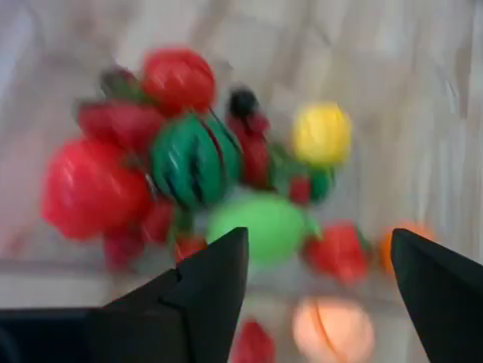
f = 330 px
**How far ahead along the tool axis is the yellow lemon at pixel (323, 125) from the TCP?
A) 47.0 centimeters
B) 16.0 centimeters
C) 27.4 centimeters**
B)

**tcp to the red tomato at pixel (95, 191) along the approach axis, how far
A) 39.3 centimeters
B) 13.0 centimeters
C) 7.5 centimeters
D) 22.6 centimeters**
C)

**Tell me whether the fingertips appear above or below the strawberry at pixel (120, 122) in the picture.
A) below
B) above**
A)

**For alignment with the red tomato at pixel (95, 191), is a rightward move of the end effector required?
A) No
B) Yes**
A)

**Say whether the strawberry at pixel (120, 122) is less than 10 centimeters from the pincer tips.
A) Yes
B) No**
B)

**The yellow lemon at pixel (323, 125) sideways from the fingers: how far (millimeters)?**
Right: 14 millimeters

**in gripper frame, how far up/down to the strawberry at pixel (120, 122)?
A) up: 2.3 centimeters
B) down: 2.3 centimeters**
A)

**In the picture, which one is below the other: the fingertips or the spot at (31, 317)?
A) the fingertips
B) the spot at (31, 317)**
B)

